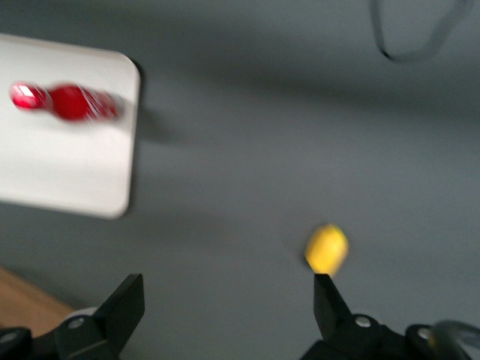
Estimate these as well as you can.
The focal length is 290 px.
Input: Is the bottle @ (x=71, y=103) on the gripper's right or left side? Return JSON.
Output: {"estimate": "left"}
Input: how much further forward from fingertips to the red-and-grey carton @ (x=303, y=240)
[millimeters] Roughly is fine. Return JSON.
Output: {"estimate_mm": null}
